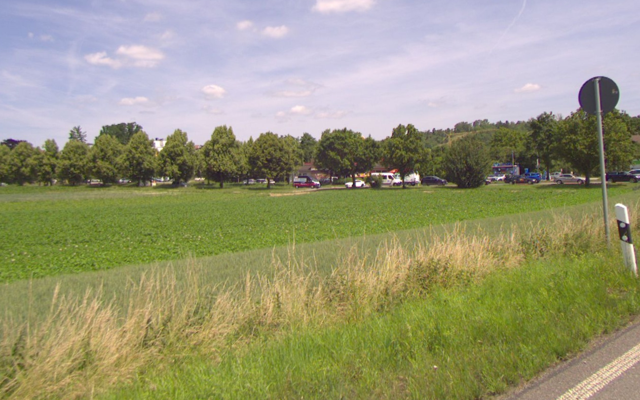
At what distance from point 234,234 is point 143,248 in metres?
5.16

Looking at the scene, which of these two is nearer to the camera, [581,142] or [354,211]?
[354,211]

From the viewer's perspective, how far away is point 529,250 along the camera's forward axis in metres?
9.40

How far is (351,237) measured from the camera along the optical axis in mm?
20601

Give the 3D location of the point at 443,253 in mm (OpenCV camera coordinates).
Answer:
(3720, 1520, 15466)

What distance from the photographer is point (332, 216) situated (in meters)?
33.0

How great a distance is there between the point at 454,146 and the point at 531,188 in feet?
40.2

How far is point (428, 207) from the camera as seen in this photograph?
130 ft

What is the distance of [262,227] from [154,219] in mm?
9690

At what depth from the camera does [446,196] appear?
53474 mm

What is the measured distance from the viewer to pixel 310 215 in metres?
34.5

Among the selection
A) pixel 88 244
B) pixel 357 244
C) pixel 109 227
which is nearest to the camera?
pixel 357 244

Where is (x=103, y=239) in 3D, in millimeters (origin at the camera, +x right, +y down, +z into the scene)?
(-9848, 1708, 22762)

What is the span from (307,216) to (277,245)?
12918 mm

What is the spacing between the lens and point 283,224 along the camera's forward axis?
27243 mm

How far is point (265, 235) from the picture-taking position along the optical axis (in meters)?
22.6

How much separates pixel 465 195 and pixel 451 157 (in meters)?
18.9

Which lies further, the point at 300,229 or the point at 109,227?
the point at 109,227

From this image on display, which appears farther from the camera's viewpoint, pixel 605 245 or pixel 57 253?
pixel 57 253

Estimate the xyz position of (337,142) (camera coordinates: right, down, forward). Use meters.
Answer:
(2.61, -8.57, 76.73)

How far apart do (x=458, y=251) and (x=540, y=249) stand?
21.1 ft

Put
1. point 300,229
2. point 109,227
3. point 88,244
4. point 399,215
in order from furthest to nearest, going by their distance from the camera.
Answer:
1. point 399,215
2. point 109,227
3. point 300,229
4. point 88,244

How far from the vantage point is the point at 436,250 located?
52.0 feet
